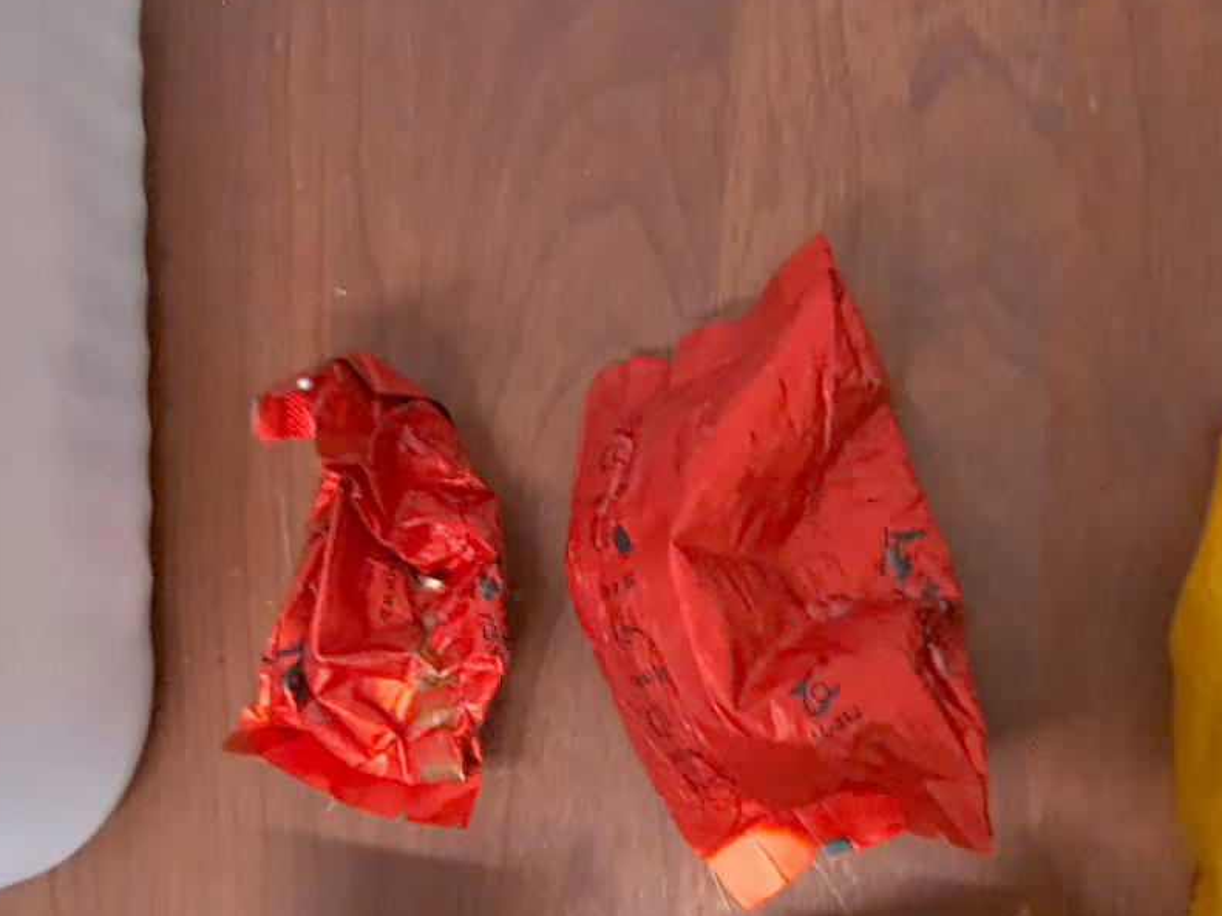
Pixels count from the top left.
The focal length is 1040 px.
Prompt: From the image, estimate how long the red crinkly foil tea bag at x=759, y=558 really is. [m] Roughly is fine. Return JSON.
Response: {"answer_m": 0.10}

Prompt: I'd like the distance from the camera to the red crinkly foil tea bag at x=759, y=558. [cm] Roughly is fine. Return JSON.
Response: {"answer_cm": 20}

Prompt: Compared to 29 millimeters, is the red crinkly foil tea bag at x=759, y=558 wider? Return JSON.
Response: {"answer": true}

